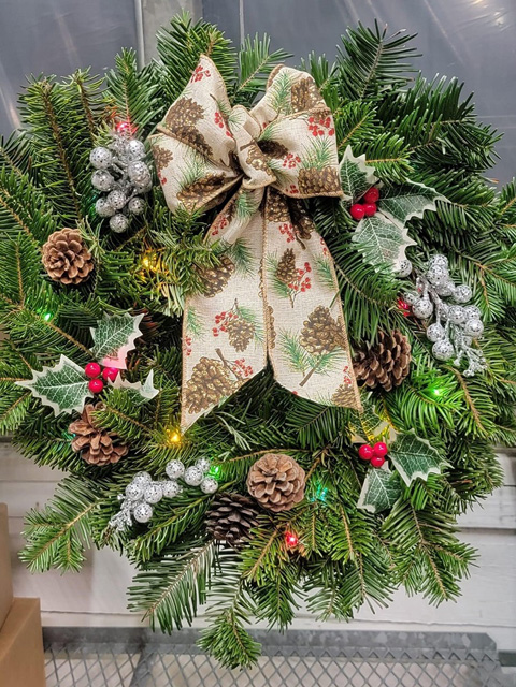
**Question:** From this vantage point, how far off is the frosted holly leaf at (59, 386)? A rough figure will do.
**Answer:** 77 cm.

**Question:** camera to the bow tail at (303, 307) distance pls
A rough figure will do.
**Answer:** 78 cm.

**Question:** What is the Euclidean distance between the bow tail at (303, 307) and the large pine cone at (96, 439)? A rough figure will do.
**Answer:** 24 cm.

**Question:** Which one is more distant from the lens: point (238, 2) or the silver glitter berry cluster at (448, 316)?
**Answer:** Point (238, 2).

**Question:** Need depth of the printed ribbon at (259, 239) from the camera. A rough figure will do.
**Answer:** 79 cm.

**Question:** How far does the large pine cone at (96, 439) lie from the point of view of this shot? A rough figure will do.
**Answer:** 78 cm.

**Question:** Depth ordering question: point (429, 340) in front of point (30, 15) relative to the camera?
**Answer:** Yep.

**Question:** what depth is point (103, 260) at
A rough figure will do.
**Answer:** 75 cm.

